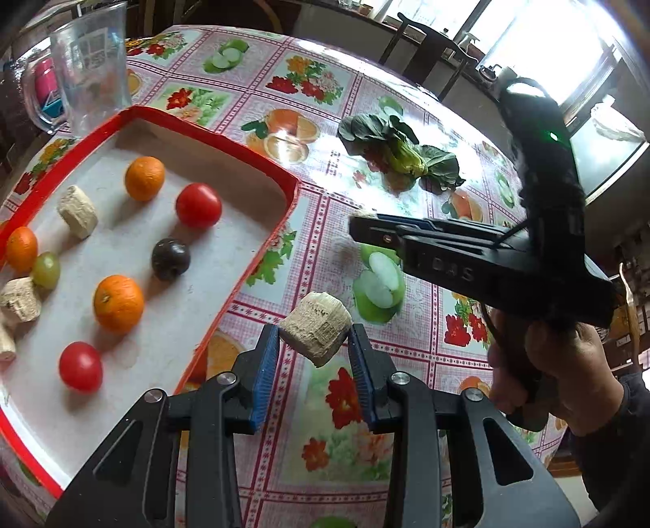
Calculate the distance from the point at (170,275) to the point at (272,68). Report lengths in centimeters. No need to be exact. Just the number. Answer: 30
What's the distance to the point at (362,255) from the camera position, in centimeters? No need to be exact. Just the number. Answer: 21
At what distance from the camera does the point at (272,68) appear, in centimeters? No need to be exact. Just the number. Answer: 26
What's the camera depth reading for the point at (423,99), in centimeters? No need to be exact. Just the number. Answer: 33
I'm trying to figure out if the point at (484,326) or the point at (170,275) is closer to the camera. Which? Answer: point at (170,275)
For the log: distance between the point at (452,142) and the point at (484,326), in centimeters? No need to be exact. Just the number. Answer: 29
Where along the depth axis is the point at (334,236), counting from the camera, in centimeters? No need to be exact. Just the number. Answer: 21
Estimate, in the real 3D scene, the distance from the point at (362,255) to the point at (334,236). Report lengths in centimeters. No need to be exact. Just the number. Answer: 3
